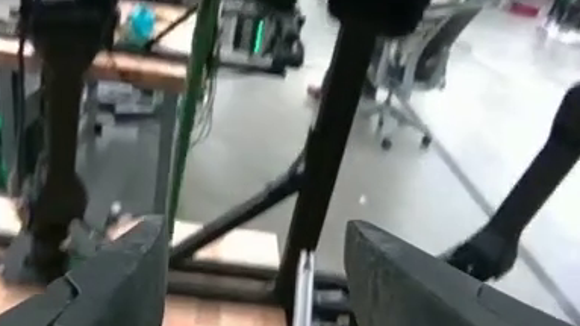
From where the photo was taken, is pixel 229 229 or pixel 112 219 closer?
pixel 229 229

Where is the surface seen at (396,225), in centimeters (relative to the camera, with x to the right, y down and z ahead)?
(55.4, 33.3, 274.6)

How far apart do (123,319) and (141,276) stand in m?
0.01

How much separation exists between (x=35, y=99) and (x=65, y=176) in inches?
56.00

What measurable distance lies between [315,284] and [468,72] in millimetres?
5255

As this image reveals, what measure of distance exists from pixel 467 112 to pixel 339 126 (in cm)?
422.8

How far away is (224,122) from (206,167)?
2.043ft

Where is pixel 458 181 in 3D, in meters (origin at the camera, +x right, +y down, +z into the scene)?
(1.070, 0.117, 3.364)

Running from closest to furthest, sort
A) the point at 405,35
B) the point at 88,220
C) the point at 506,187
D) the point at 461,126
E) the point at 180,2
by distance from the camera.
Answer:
the point at 405,35 → the point at 88,220 → the point at 180,2 → the point at 506,187 → the point at 461,126

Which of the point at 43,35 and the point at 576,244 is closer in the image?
the point at 43,35

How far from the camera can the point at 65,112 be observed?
1.840 feet

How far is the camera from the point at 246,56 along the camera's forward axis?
186.5 cm

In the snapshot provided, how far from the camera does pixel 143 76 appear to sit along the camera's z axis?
1.60 metres

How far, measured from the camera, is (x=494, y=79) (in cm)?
543.3

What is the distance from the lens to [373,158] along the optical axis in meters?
3.47

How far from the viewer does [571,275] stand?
8.635 ft

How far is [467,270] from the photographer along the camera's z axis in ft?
2.36

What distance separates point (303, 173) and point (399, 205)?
239.2 centimetres

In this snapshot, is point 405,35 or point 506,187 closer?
point 405,35

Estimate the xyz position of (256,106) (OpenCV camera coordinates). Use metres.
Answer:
(-0.257, -0.412, 3.610)

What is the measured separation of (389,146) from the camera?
370.0cm

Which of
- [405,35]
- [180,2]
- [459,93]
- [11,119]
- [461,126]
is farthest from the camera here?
[459,93]

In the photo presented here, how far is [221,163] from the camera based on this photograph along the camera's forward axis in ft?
9.14
